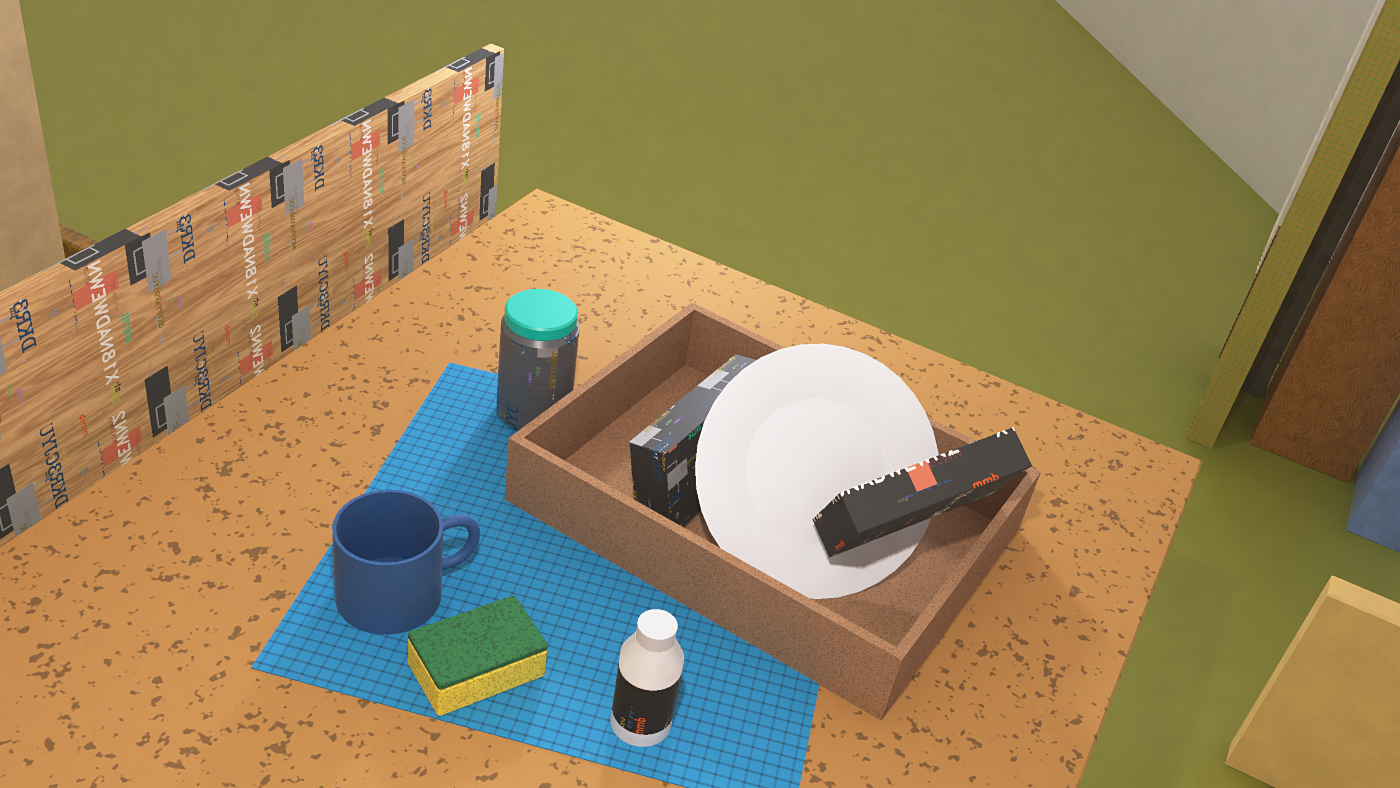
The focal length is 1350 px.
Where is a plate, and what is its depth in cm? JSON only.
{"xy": [803, 458], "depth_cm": 122.3}
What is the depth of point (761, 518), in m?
1.21
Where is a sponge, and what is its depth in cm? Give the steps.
Pixel: (476, 654)
Edges: (416, 676), (537, 630)
Span in pixels = √((537 - 416)² + (676 - 630)²) = 129 px
Physical span ≈ 10.1 cm
Distance from the camera = focal length × physical span / span in pixels = 1350 × 10.1 / 129 = 105.7 cm
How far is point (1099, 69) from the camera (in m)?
4.64
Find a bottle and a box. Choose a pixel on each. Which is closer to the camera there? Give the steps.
Bottle: pixel (647, 681), depth ≈ 100.9 cm
Box: pixel (920, 491), depth ≈ 112.8 cm
Depths: 100.9 < 112.8
Answer: bottle
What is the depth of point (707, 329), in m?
1.41
